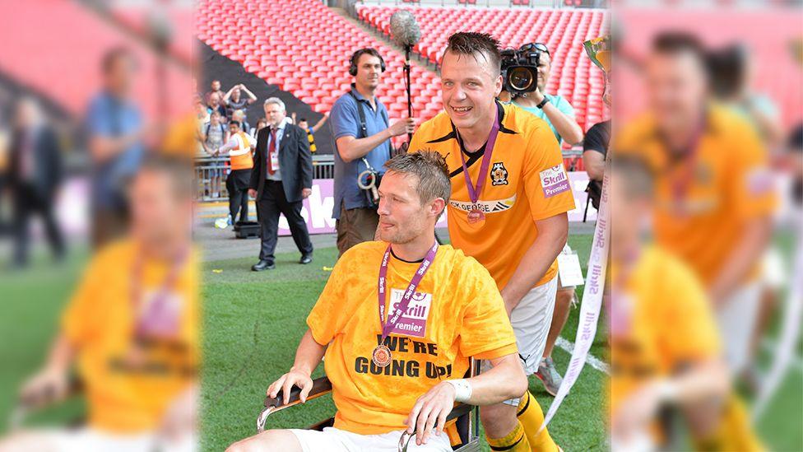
the depth at the black and amber sock located at (x=534, y=424)?
Options: 2.4 metres | 3.7 metres
3.7 metres
Can you tell how far the medal located at (x=387, y=327) is from the camera?
Options: 1.8 metres | 3.3 metres
3.3 metres
